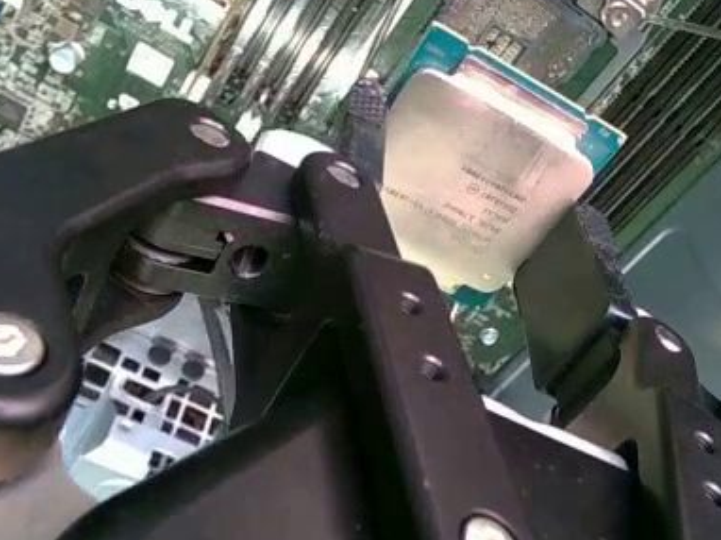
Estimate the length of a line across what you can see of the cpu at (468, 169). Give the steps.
Real size ≈ 4.0 cm
Opposite edges: (386, 118), (552, 223)
Apparent size = sqrt((552 - 386)^2 + (223 - 118)^2) = 196 px
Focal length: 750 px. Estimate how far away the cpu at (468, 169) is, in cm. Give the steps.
Depth = focal length * real size / apparent size = 750 * 4.0 / 196 = 15.3 cm
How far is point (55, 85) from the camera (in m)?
0.26
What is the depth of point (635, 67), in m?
0.25
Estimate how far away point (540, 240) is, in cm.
15.5
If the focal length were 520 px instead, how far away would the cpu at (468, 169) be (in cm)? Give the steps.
Depth = focal length * real size / apparent size = 520 * 4.0 / 196 = 10.6 cm
